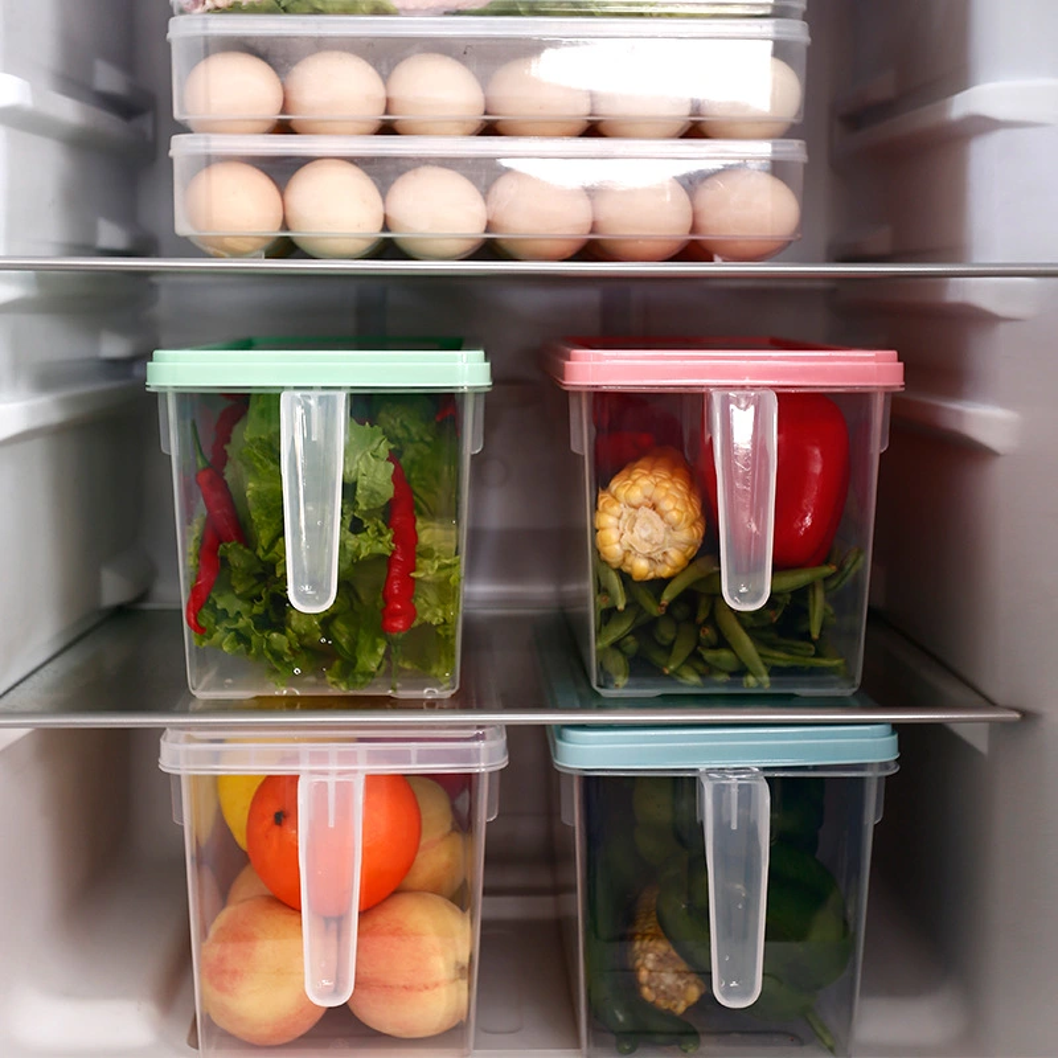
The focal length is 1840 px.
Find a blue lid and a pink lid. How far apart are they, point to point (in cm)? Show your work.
Blue lid: at (722, 747), depth ≈ 83.5 cm
Pink lid: at (717, 364), depth ≈ 81.9 cm
Gap across the image ≈ 17.2 cm
Depth gap = 83.5 - 81.9 = 1.6 cm
Total distance = √(gap across the image² + depth gap²) = √(17.2² + 1.6²) = 17.3 cm
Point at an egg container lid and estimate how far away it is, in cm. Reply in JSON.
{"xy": [482, 148], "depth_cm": 82.8}
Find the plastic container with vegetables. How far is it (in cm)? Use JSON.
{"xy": [726, 511], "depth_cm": 82.0}
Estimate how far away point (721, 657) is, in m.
0.855
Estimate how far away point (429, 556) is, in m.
0.843
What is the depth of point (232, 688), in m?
0.862
